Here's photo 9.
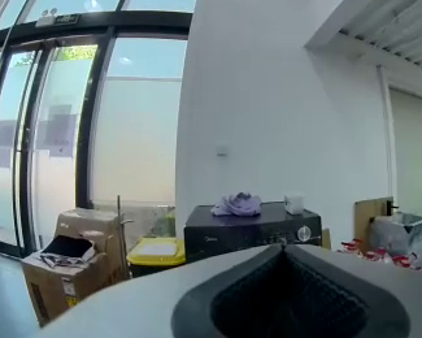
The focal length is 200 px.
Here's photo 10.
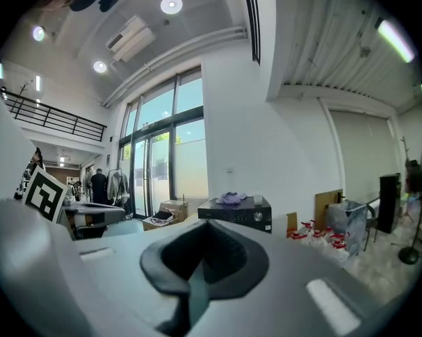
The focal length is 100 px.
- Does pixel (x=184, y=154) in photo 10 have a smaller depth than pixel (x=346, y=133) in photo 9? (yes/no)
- No
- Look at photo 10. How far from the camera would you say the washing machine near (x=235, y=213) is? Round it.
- 0.7 meters
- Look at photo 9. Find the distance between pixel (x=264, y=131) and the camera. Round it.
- 1.6 meters
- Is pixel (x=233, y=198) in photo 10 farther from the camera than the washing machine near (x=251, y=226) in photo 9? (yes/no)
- Yes
